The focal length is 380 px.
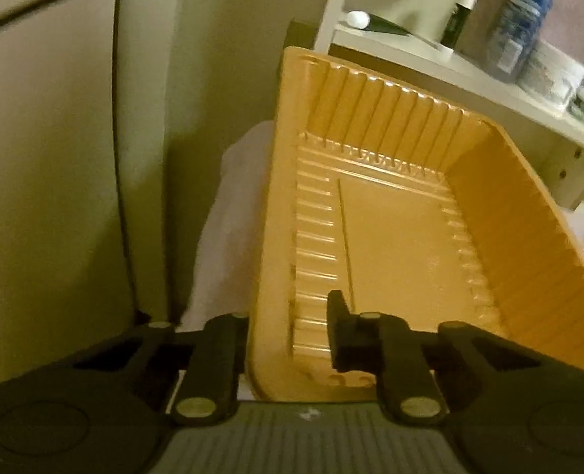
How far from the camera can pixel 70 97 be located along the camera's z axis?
319mm

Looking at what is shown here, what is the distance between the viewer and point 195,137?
51.0cm

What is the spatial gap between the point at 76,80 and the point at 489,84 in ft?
1.344

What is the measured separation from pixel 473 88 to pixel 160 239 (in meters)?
0.509

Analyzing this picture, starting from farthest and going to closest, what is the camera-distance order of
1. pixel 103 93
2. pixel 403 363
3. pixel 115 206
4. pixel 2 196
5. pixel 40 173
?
pixel 115 206 > pixel 103 93 > pixel 40 173 > pixel 2 196 > pixel 403 363

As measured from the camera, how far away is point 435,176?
0.343 metres

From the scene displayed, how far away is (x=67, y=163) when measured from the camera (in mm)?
360

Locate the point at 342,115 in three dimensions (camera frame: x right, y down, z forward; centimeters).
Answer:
(4.2, -10.2, 30.5)

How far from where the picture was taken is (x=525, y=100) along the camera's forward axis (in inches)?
12.24

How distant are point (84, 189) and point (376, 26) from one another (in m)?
0.377

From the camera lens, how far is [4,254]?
0.976 feet

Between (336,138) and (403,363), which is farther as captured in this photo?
(336,138)

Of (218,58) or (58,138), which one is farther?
(218,58)

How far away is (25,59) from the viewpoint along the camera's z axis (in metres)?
0.234

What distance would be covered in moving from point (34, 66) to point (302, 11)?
279 millimetres

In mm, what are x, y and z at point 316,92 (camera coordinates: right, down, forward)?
(19, -116, 289)

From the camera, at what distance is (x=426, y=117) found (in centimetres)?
30.3

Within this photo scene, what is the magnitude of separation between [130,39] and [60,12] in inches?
4.81

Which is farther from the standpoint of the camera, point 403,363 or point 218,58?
point 218,58

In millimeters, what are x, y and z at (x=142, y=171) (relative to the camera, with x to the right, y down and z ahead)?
(-214, -91, 510)

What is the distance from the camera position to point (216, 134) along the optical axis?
0.502 metres

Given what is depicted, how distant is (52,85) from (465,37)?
417 millimetres

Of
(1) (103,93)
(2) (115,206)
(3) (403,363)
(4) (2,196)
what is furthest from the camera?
(2) (115,206)
